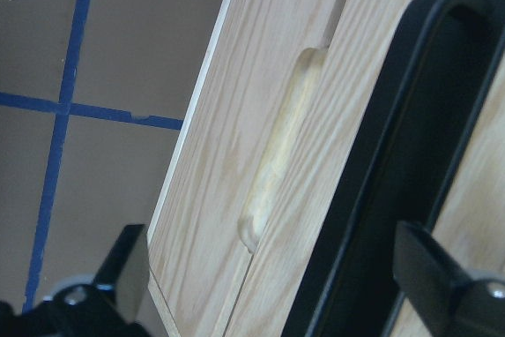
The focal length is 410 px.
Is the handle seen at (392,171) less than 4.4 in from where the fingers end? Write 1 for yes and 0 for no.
1
